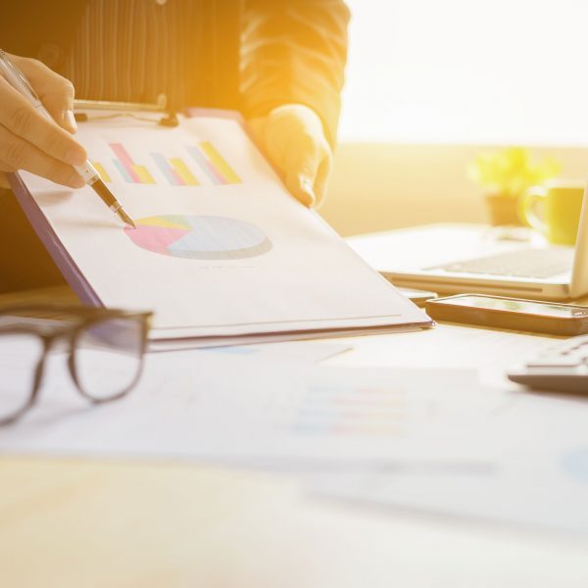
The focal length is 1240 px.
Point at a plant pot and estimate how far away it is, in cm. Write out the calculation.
Position in the image: (503, 210)
Opposite edges: (486, 195), (522, 225)
Apparent size = √((522 - 486)² + (225 - 195)²) = 47 px
Actual size ≈ 6.6 cm
Distance from the camera = focal length · actual size / apparent size = 1240 · 6.6 / 47 = 174.1 cm
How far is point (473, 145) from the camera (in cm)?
233.0
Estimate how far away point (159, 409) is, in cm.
69.3
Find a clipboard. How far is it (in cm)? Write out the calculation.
Position in the image: (213, 243)
Opposite edges: (13, 175), (427, 325)
Apparent size = √((427 - 13)² + (325 - 175)²) = 440 px
Actual size ≈ 31.8 cm
Distance from the camera = focal length · actual size / apparent size = 1240 · 31.8 / 440 = 89.6 cm
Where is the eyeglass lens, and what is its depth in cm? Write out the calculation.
Position in the image: (109, 357)
Opposite edges: (91, 398), (126, 318)
Apparent size = √((126 - 91)² + (398 - 318)²) = 87 px
Actual size ≈ 5.2 cm
Distance from the camera = focal length · actual size / apparent size = 1240 · 5.2 / 87 = 74.1 cm
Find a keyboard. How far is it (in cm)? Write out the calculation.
Position in the image: (517, 264)
Opposite edges: (428, 269), (572, 260)
Apparent size = √((572 - 428)² + (269 - 260)²) = 144 px
Actual size ≈ 13.3 cm
Distance from the camera = focal length · actual size / apparent size = 1240 · 13.3 / 144 = 114.5 cm
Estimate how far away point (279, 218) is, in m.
0.96
